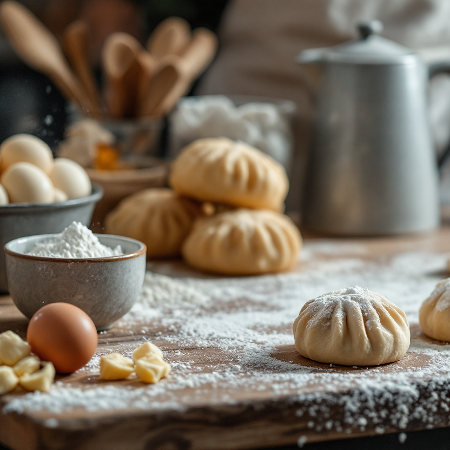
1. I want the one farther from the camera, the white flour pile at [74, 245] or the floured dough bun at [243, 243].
The floured dough bun
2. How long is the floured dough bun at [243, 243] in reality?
10.8 centimetres
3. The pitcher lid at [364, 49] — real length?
11.6 centimetres
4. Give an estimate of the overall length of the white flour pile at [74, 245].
6.6 centimetres
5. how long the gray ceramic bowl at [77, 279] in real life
10.1 centimetres
